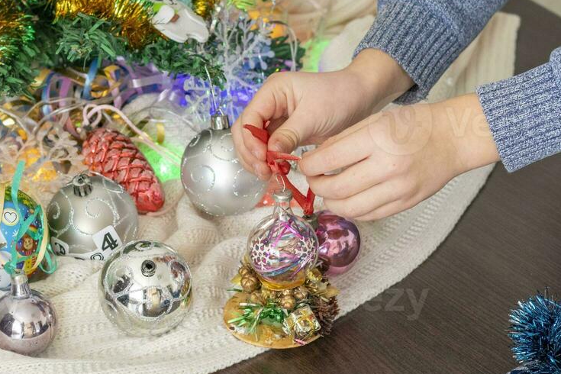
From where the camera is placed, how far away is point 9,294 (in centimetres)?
80

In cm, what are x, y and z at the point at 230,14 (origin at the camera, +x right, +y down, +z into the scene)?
(-5, -17, 100)

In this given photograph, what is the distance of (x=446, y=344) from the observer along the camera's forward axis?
0.82 metres

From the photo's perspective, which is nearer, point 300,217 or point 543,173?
point 300,217

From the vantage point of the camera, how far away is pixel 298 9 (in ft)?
3.96

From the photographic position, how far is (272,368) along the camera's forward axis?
0.80 metres

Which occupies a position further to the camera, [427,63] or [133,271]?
[427,63]

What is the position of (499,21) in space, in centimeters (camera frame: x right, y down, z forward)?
(26, -20, 124)

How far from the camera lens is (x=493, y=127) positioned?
801 millimetres

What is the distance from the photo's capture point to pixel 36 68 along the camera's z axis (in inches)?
38.1

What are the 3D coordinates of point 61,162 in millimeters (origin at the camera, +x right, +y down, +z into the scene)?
(-208, -23, 981)

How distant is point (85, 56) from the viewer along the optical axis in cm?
94

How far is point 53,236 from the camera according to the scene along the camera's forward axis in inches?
34.6

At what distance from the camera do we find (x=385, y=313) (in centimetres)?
86

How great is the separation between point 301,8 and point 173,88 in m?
0.25

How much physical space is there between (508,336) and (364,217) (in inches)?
5.8

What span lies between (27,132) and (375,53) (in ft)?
1.08

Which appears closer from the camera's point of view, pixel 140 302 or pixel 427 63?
pixel 140 302

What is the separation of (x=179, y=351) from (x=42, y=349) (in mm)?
105

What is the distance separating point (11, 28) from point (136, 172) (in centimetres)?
17

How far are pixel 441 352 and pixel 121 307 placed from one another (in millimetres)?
250
